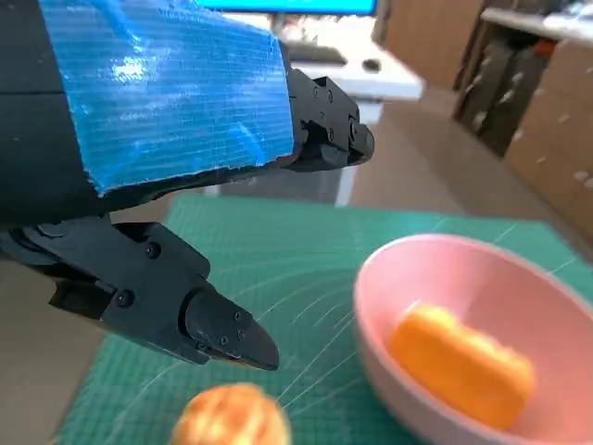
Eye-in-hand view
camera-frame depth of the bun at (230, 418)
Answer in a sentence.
The bun at (230, 418) sits 233 mm from the camera.
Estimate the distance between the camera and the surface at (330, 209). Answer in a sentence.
Measured from the camera, the surface at (330, 209) is 553 mm away.
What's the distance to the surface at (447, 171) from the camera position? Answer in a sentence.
The depth of the surface at (447, 171) is 2206 mm.
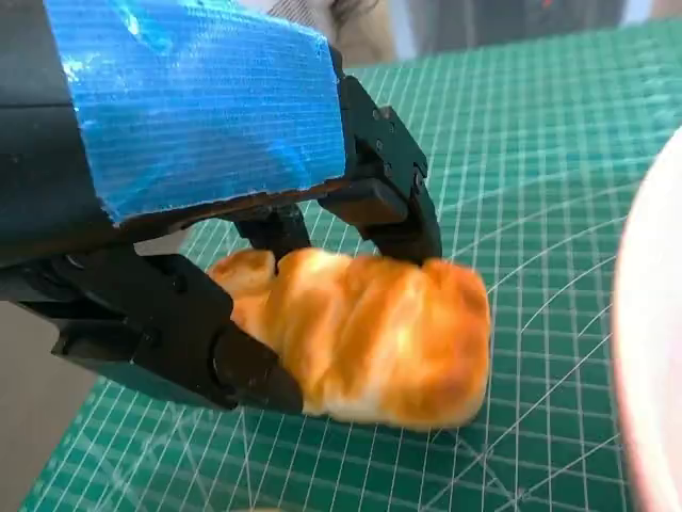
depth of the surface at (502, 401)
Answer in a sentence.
The surface at (502, 401) sits 145 mm from the camera.
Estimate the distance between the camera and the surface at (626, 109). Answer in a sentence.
Measured from the camera, the surface at (626, 109) is 221 mm away.
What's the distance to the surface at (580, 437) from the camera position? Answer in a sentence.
The depth of the surface at (580, 437) is 131 mm.
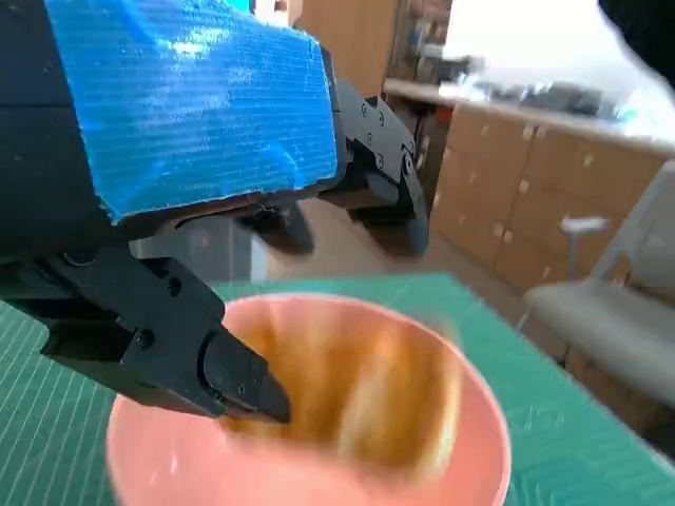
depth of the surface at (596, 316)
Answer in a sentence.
The surface at (596, 316) sits 1072 mm from the camera.
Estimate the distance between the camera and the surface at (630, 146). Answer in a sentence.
Measured from the camera, the surface at (630, 146) is 1476 mm away.
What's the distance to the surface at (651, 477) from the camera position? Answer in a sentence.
The depth of the surface at (651, 477) is 308 mm.
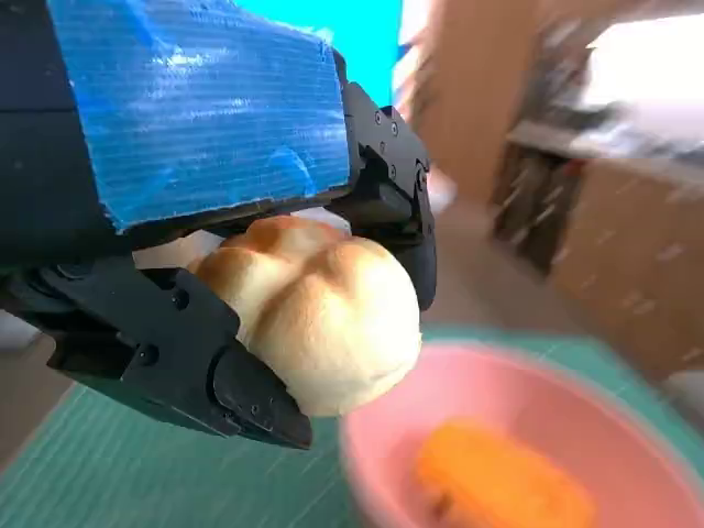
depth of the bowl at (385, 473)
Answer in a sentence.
The bowl at (385, 473) sits 272 mm from the camera.
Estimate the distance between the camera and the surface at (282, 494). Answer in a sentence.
Measured from the camera, the surface at (282, 494) is 295 mm away.
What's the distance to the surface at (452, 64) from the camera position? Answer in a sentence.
The depth of the surface at (452, 64) is 3138 mm.
